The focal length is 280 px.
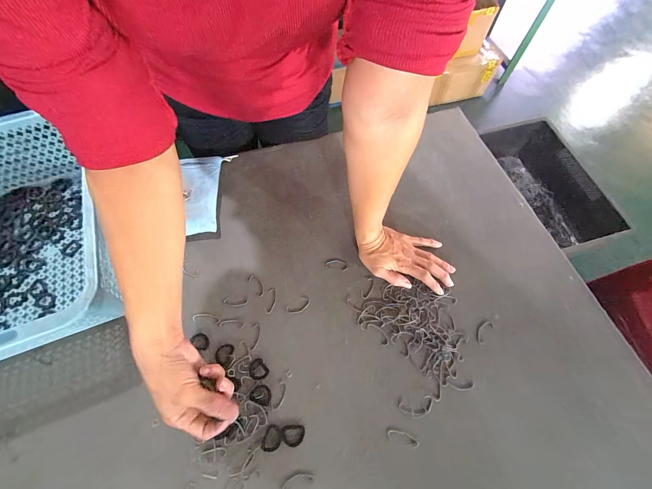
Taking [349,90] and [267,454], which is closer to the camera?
[349,90]

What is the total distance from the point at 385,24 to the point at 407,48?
0.021 metres

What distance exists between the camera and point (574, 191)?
0.651m

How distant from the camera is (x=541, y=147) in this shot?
0.688m

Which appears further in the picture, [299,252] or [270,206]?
[270,206]

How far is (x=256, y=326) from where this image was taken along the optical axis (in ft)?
1.361

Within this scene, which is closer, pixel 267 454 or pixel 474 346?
pixel 267 454

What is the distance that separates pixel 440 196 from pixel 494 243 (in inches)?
4.90

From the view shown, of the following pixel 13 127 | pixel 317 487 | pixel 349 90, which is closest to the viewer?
pixel 349 90

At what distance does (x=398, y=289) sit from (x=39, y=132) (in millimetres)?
661

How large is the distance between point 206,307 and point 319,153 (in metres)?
0.362

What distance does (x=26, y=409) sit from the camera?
14.65 inches

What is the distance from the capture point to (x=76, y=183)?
1.776ft

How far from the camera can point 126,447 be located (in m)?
0.352

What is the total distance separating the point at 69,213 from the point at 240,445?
0.499 m

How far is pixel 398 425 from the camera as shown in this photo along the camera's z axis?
0.362 metres

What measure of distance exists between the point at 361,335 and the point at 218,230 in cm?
29.9

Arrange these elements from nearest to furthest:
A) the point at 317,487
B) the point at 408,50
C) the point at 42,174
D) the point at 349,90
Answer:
the point at 408,50, the point at 349,90, the point at 317,487, the point at 42,174

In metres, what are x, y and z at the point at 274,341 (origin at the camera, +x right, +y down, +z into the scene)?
(-0.076, 0.143, 0.406)

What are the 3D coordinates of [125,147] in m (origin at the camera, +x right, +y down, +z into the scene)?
(-0.193, -0.093, 0.265)

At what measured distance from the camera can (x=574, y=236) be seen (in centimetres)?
65.9

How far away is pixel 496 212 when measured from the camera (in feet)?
1.667

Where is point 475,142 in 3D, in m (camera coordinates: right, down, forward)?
(0.309, -0.211, 0.570)
